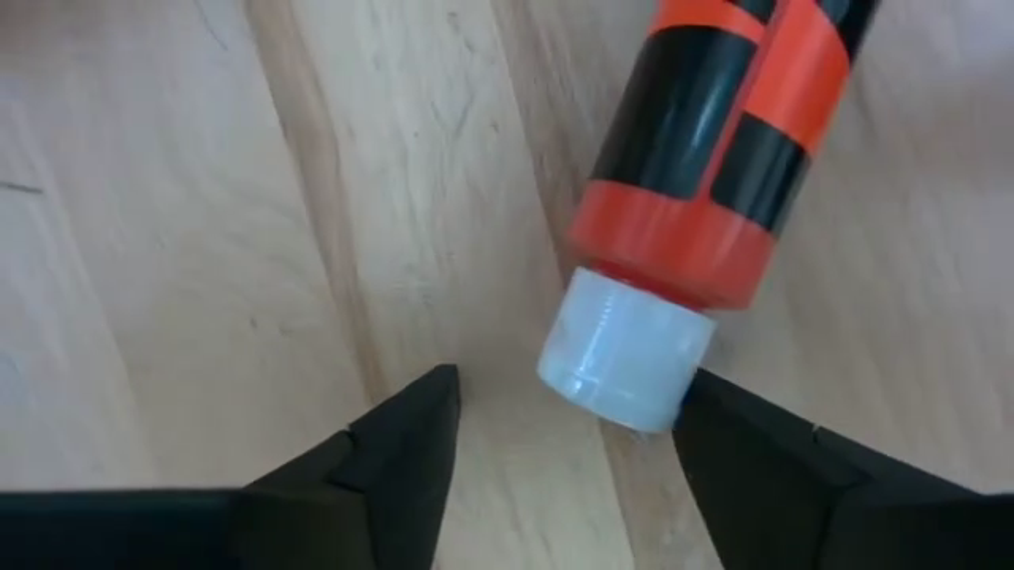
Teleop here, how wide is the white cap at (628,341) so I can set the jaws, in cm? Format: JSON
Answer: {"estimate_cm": 2.4}
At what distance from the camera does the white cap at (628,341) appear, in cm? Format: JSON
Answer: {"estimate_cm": 8.1}
